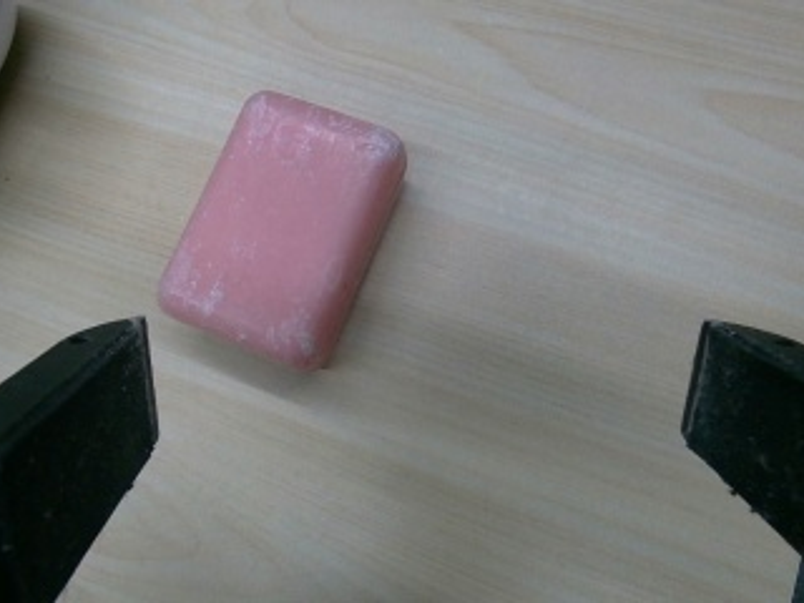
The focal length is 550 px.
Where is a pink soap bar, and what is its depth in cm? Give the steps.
Pixel: (267, 270)
Edge pixels: (236, 341), (331, 111)
Size in pixels = √((331 - 236)² + (341 - 111)²) = 249 px
Actual size ≈ 7.3 cm
Distance from the camera = focal length · actual size / size in pixels = 550 · 7.3 / 249 = 16.1 cm
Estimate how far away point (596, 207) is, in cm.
17.7
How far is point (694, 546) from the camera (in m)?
0.15
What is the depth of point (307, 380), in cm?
17.7
